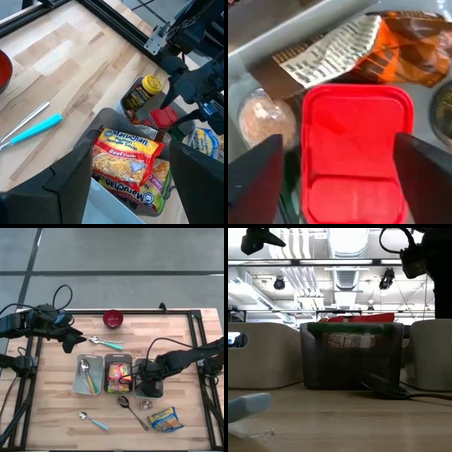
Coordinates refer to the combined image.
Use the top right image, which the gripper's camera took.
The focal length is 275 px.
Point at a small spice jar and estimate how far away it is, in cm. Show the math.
Pixel: (261, 120)
Endpoints: (239, 120), (294, 120)
Apparent size = 294 - 239 = 55 px
Physical size ≈ 3.0 cm
Depth = focal length * physical size / apparent size = 275 * 3.0 / 55 = 15.0 cm
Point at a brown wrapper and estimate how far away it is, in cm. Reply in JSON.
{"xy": [387, 45], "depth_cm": 15.3}
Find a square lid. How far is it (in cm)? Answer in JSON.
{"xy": [387, 145], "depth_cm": 11.4}
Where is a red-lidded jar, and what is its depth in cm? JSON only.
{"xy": [353, 155], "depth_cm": 11.6}
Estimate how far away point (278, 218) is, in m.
0.122
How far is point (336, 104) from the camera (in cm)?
11.4
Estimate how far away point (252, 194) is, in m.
0.070
